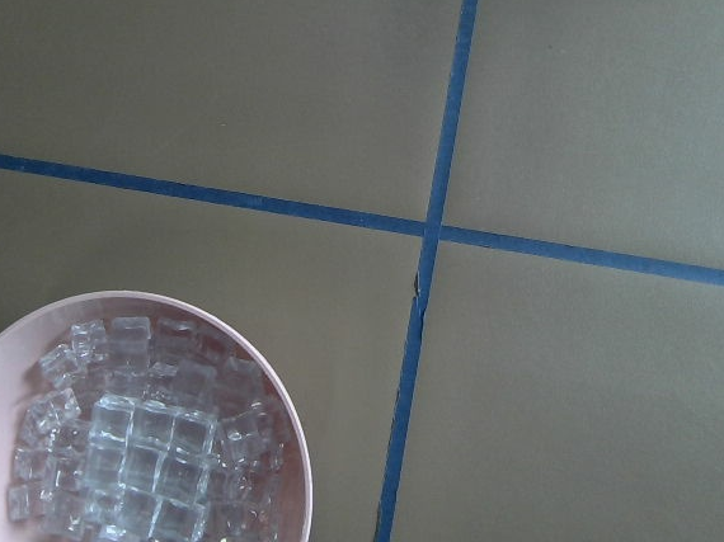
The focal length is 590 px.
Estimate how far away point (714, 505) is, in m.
0.37
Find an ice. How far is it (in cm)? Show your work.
Pixel: (62, 367)
Edge pixels: (47, 379), (74, 352)
Size in pixels = √((74 - 47)² + (379 - 352)²) = 38 px
True size ≈ 2.3 cm
Depth = focal length × true size / size in pixels = 590 × 2.3 / 38 = 35.7 cm
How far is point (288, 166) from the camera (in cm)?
40.1
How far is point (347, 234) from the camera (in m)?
0.40
